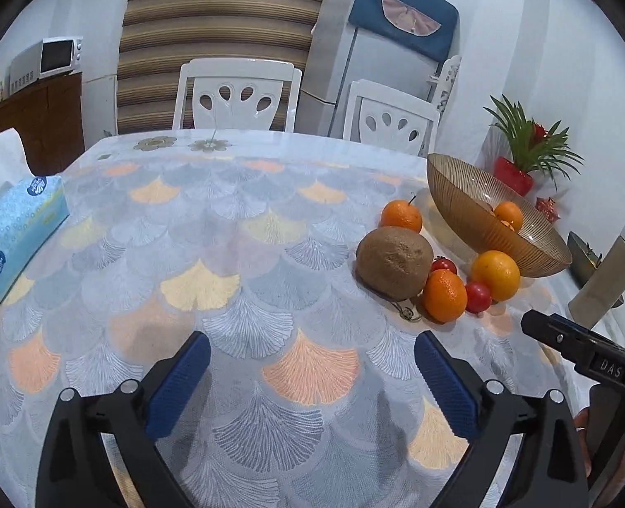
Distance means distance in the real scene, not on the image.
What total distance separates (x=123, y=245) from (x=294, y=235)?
151mm

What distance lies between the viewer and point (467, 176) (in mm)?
386

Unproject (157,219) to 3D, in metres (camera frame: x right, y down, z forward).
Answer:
(-0.142, -0.033, 0.203)

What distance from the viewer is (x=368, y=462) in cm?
9.8

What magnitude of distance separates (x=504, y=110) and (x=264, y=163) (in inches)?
29.70

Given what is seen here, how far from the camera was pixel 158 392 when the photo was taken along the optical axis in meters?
0.061

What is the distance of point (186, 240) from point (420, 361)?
187 millimetres

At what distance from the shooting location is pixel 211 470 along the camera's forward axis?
80 mm

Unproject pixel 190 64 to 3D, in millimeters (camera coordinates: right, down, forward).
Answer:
(-349, -552, 524)

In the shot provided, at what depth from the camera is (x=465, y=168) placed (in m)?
0.381

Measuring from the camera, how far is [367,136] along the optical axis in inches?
29.92

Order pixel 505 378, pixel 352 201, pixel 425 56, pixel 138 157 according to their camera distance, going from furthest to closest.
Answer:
pixel 425 56, pixel 138 157, pixel 352 201, pixel 505 378

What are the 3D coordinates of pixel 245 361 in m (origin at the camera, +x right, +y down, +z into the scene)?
(-0.038, 0.060, 0.132)

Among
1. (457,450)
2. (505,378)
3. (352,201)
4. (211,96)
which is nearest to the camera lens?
(457,450)

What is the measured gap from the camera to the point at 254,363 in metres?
0.132

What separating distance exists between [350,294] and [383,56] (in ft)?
3.858

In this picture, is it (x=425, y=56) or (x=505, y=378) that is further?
(x=425, y=56)

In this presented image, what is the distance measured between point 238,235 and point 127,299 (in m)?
0.106

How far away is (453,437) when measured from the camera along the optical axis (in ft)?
0.363

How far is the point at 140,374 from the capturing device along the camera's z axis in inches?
4.17

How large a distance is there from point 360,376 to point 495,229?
0.196 meters

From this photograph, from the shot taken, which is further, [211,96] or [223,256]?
[211,96]
